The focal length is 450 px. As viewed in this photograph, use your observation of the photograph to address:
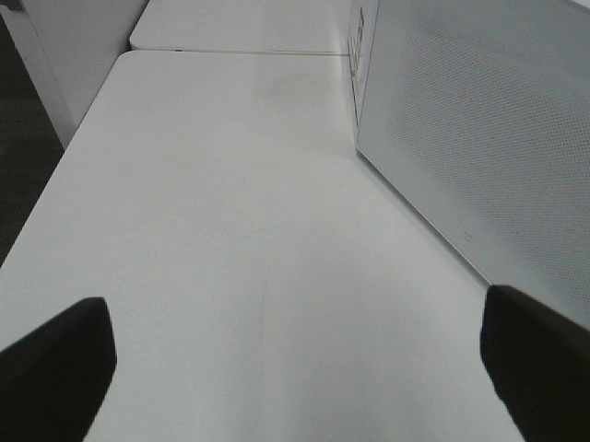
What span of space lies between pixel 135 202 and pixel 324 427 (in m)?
0.295

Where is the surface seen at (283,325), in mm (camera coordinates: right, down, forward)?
(-9, 108, 394)

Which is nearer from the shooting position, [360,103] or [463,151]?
[463,151]

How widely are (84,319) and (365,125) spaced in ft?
1.426

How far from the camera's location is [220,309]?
0.404 metres

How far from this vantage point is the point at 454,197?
0.420 metres

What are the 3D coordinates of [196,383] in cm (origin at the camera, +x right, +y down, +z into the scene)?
(-7.6, 14.3, 36.0)

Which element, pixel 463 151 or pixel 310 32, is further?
pixel 310 32

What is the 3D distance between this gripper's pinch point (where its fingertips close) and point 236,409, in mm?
262

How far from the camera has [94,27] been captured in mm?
616

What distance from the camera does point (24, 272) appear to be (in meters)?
0.427

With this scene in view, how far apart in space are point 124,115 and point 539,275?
502 mm

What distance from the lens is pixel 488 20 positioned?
322 mm

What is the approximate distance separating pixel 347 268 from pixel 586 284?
19.2cm

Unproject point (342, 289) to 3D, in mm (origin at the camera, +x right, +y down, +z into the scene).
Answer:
(45, 82, 420)

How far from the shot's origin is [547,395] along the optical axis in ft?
0.308

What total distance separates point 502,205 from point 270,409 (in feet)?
0.798

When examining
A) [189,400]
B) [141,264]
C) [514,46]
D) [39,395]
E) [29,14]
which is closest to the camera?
[39,395]

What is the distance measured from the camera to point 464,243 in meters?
0.429

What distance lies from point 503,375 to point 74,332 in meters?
0.100

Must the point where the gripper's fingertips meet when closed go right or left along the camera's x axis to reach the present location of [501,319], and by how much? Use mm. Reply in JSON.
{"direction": "right", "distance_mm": 50}

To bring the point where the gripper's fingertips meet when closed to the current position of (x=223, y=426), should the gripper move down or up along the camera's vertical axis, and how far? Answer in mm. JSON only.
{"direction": "down", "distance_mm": 135}

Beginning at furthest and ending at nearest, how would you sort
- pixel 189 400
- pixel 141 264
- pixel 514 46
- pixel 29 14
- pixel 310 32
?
pixel 310 32 > pixel 29 14 > pixel 141 264 > pixel 189 400 > pixel 514 46

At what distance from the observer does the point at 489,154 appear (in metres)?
0.365

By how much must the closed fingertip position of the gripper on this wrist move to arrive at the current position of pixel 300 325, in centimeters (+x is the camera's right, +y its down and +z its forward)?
(0.7, 7.6, 27.4)

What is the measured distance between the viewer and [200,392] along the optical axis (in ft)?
1.165

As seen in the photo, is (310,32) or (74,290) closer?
(74,290)
